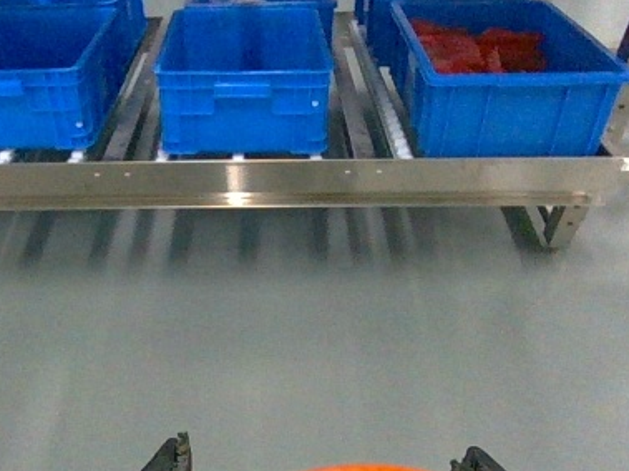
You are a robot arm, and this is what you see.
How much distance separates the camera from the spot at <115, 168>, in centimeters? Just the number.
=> 121.9
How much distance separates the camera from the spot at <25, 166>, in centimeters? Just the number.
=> 120.1
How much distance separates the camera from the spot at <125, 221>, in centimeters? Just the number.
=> 165.4
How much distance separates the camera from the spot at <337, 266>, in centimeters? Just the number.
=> 156.3
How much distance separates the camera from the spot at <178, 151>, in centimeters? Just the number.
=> 128.7
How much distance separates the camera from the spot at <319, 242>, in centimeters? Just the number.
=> 162.2
